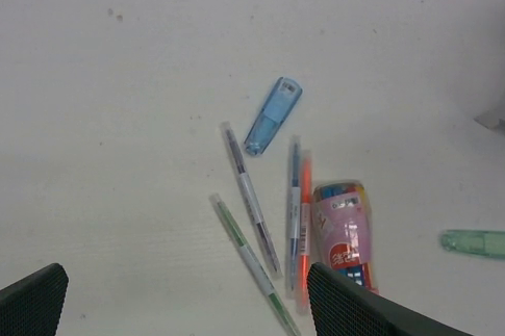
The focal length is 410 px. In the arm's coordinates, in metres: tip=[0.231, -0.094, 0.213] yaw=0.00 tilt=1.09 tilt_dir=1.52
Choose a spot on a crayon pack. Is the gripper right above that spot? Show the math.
Crayon pack: at (342, 231)
Going straight down, the gripper lands at: (169, 310)
Error right in the image ≈ 0.141 m
Error up in the image ≈ 0.064 m
Image right, in the arm's axes = (cos(yaw), sin(yaw)) = (cos(0.00), sin(0.00)) = (1.000, 0.000)
Image up, in the arm's axes = (-sin(yaw), cos(yaw)) = (0.000, 1.000)
Move = error right × image right + error up × image up = 0.141 × (1.000, 0.000) + 0.064 × (0.000, 1.000) = (0.141, 0.064) m
Goal = tip + move = (0.231, -0.094) + (0.141, 0.064) = (0.372, -0.030) m
Distance to move = √(0.141² + 0.064²) = 0.155 m
Lined up (within 0.02 m)? 0.155 ≥ 0.02, so no
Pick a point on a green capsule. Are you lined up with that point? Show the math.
Green capsule: at (486, 245)
Going straight down, the gripper lands at: (169, 310)
Error right in the image ≈ 0.300 m
Error up in the image ≈ 0.062 m
Image right, in the arm's axes = (cos(yaw), sin(yaw)) = (cos(0.00), sin(0.00)) = (1.000, 0.000)
Image up, in the arm's axes = (-sin(yaw), cos(yaw)) = (0.000, 1.000)
Move = error right × image right + error up × image up = 0.300 × (1.000, 0.000) + 0.062 × (0.000, 1.000) = (0.300, 0.062) m
Goal = tip + move = (0.231, -0.094) + (0.300, 0.062) = (0.531, -0.032) m
Distance to move = √(0.300² + 0.062²) = 0.306 m
Lined up (within 0.02 m)? 0.306 ≥ 0.02, so no
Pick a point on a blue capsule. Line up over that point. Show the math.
Blue capsule: at (273, 115)
Going straight down, the gripper lands at: (169, 310)
Error right in the image ≈ 0.093 m
Error up in the image ≈ 0.179 m
Image right, in the arm's axes = (cos(yaw), sin(yaw)) = (cos(0.00), sin(0.00)) = (1.000, 0.000)
Image up, in the arm's axes = (-sin(yaw), cos(yaw)) = (0.000, 1.000)
Move = error right × image right + error up × image up = 0.093 × (1.000, 0.000) + 0.179 × (0.000, 1.000) = (0.093, 0.179) m
Goal = tip + move = (0.231, -0.094) + (0.093, 0.179) = (0.324, 0.085) m
Distance to move = √(0.093² + 0.179²) = 0.202 m
Lined up already (within 0.02 m)? 0.202 ≥ 0.02, so no
